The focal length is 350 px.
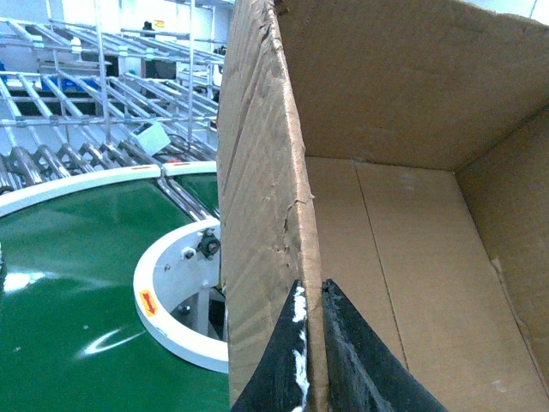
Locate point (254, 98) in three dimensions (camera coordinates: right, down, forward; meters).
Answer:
(-0.014, -0.054, 0.161)

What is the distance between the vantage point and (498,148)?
0.380 meters

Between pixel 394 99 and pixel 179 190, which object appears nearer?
pixel 394 99

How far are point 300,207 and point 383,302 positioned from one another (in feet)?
0.802

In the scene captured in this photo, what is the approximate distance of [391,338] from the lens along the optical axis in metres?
0.300

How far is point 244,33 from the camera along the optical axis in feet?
0.654

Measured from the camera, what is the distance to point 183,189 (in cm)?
131.7

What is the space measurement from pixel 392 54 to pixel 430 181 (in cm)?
18.9

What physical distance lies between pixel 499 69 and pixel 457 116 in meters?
0.054

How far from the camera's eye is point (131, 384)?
57.3 centimetres

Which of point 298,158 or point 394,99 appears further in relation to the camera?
point 394,99

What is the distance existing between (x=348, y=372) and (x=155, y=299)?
2.291 feet

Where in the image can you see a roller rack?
[94, 112]

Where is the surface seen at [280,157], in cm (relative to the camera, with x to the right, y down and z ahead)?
(-0.1, -1.9, 11.9)

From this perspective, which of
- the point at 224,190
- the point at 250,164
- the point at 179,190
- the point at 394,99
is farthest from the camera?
the point at 179,190

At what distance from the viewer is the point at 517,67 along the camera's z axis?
29.0 cm

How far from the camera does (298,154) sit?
0.109 m

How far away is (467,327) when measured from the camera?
1.080 ft
